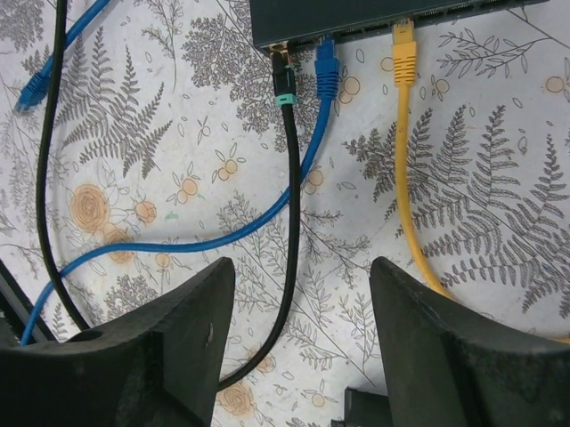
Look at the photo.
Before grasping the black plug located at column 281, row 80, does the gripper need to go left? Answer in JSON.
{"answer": true}
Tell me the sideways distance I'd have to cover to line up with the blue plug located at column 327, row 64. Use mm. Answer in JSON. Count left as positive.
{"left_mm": -14}
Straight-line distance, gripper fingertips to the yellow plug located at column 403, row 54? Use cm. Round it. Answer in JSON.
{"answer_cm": 13}
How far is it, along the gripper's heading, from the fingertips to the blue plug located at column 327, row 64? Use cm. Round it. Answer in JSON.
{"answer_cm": 13}
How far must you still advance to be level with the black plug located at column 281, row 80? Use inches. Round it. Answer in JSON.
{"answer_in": 5}
